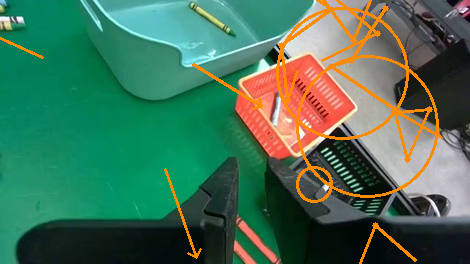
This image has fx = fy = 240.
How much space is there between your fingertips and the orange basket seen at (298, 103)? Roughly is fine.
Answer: Approx. 294mm
